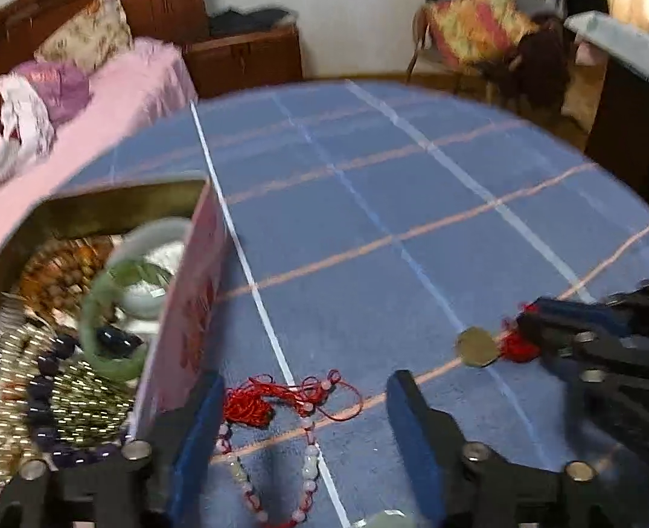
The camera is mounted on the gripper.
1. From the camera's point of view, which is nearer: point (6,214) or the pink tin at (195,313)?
The pink tin at (195,313).
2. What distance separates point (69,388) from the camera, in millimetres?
142 millimetres.
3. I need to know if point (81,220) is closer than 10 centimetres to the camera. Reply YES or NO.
NO.
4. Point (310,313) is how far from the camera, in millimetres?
195 millimetres.
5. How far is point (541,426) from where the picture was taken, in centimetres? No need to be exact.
14 centimetres.
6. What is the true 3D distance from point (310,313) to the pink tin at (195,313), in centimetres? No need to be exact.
6 centimetres.
